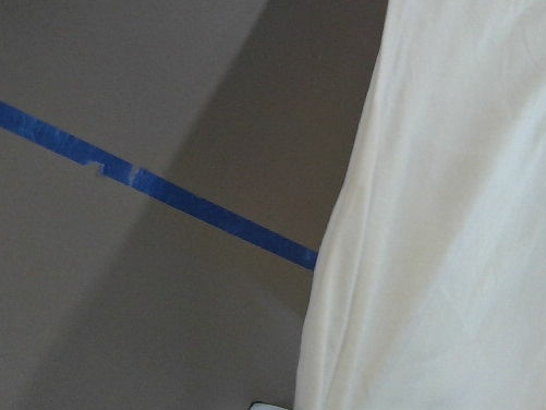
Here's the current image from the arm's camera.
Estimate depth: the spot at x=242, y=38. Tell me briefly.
The depth of the spot at x=242, y=38 is 235 millimetres.
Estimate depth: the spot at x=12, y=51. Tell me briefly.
The depth of the spot at x=12, y=51 is 210 millimetres.
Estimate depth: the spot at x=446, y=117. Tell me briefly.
The depth of the spot at x=446, y=117 is 237 millimetres.
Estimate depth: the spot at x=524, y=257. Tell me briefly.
The depth of the spot at x=524, y=257 is 281 millimetres.
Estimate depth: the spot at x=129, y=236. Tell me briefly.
The depth of the spot at x=129, y=236 is 241 millimetres.
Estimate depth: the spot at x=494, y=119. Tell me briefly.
The depth of the spot at x=494, y=119 is 249 millimetres.
